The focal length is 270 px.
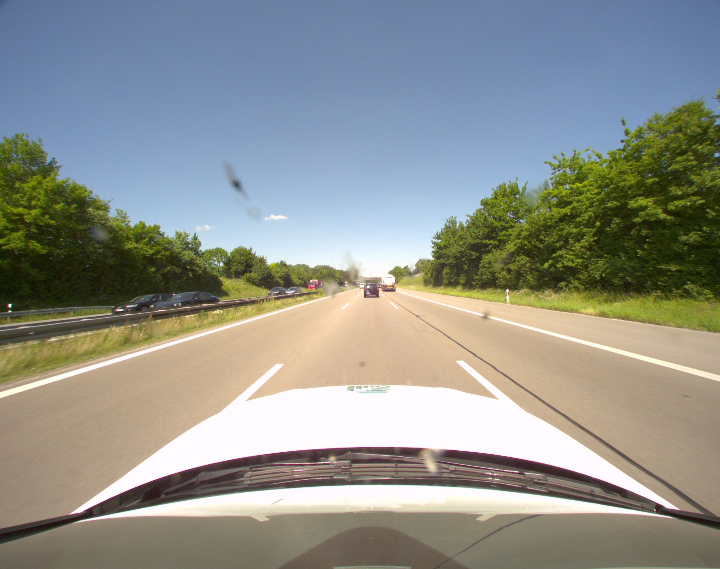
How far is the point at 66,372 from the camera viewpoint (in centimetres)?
501

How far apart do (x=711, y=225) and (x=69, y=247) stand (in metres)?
44.0

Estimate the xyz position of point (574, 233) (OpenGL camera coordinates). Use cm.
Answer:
(1430, 335, -1845)

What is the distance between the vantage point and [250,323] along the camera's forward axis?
1115 cm

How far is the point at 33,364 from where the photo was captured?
5.41m

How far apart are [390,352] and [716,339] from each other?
8.32 m

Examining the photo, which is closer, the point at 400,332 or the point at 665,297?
the point at 400,332

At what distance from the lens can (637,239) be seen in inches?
574

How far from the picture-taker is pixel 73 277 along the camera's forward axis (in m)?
28.6

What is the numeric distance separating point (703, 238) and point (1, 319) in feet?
141

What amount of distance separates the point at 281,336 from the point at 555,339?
760 cm

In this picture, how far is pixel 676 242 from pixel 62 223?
1696 inches

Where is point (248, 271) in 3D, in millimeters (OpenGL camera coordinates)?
(-33135, 3184, -76622)

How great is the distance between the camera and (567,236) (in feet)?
64.1

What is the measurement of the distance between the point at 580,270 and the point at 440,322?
14673 mm

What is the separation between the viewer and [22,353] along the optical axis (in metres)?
5.29

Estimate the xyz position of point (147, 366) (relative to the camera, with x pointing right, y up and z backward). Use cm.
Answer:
(-428, -162, -529)

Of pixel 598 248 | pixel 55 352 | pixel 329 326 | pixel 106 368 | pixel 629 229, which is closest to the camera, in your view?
pixel 106 368

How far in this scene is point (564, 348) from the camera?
6.10 metres

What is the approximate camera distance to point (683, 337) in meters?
6.96

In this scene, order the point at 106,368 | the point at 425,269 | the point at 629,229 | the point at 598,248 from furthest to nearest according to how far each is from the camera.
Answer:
the point at 425,269 > the point at 598,248 > the point at 629,229 > the point at 106,368

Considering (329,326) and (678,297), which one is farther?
(678,297)

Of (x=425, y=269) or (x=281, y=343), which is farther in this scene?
(x=425, y=269)
